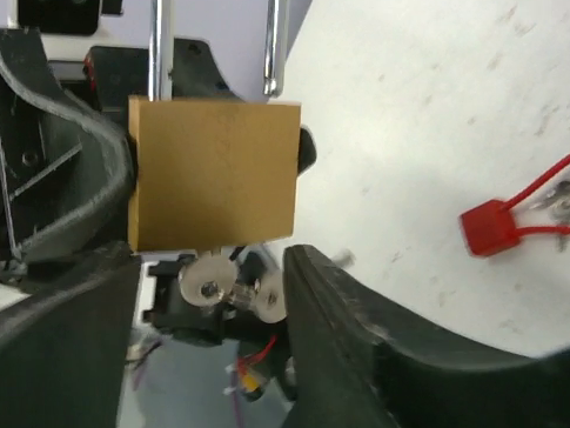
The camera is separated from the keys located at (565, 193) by 35.3 centimeters.
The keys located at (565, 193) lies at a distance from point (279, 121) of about 26.4 centimeters.
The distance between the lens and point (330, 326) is 9.2 centimeters.
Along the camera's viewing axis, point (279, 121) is 16.2 centimeters out.
